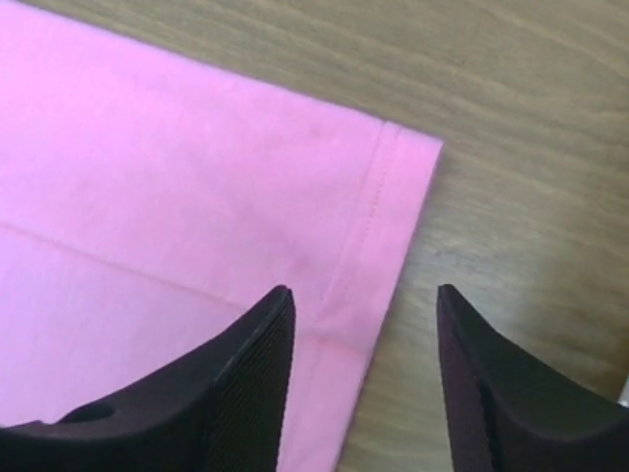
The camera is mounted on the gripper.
1. The spot at pixel x=405, y=48 and the spot at pixel x=614, y=370: distance (inches)? Round it.
around 6 inches
2. What distance separates the spot at pixel x=52, y=14 from the spot at pixel x=380, y=283 (inches)? Round it.
around 6 inches
3. Q: distance between the spot at pixel x=180, y=240 and the spot at pixel x=119, y=352 (inches)? Round it.
around 2 inches
4. Give me the range from the camera to the spot at pixel x=119, y=352. I need it in inches. Round it.
around 9 inches
5. What's the z-distance of the spot at pixel x=536, y=147 from the camera (inches)? Round it.
around 9 inches
6. Need depth of the spot at pixel x=52, y=14 from the camera. I need it in inches. Round it.
around 9 inches
7. What's the camera depth reading for the spot at pixel x=380, y=283 (inches)? Round it.
around 9 inches
